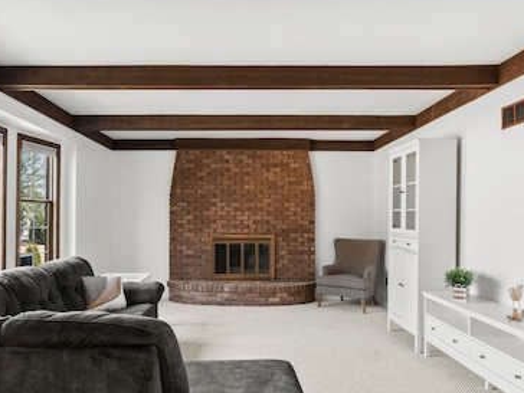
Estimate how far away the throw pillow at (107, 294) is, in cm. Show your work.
Opposite edges: (84, 292), (124, 292)
Physical size ≈ 34.8 cm
Size in the image = 124 − 84 = 40 px
Focal length ≈ 500 px
Depth = focal length × physical size / size in the image = 500 × 34.8 / 40 = 435.0 cm
